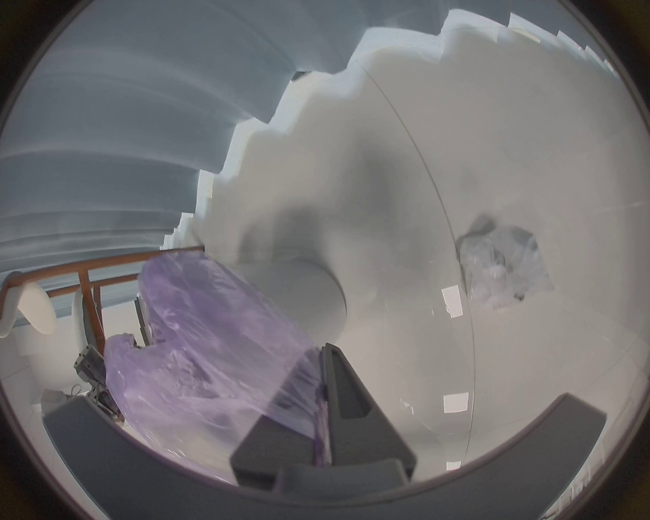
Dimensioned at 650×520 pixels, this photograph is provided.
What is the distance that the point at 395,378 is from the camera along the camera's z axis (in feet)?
0.859

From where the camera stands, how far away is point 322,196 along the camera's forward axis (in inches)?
11.05

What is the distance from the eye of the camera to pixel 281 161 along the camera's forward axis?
1.020 feet

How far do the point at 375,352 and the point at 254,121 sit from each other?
0.559m

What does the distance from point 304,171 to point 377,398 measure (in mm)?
451

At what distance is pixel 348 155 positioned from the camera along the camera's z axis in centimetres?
24.8

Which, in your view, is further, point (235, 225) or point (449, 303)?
point (235, 225)

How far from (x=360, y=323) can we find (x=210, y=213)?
1.668ft

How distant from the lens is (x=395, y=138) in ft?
0.689

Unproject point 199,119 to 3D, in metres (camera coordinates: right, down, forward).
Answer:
(-0.280, -0.317, 0.271)

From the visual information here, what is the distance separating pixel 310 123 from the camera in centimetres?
26.9

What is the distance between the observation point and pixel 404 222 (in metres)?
0.227

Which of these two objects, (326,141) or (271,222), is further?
(271,222)

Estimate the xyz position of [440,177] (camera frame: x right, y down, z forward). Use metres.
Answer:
(0.154, -0.110, 0.193)

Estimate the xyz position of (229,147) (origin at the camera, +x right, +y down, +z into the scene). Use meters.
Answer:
(-0.250, -0.299, 0.377)

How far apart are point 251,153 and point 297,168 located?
0.506ft

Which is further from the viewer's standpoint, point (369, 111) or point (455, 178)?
point (369, 111)

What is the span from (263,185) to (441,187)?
1.060 ft

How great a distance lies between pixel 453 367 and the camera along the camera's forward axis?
212mm

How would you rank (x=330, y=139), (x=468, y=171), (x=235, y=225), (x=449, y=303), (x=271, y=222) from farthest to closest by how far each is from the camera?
(x=235, y=225) → (x=271, y=222) → (x=330, y=139) → (x=449, y=303) → (x=468, y=171)

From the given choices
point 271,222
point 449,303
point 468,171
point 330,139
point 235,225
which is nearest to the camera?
point 468,171

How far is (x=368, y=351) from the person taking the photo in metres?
0.281

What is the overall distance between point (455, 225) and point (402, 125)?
160 mm
